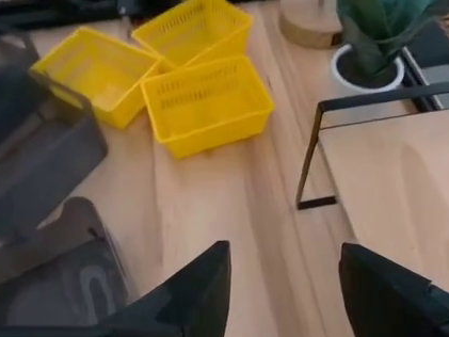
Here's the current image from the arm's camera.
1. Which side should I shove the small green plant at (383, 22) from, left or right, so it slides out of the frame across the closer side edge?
left
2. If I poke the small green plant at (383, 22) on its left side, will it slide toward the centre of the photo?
no
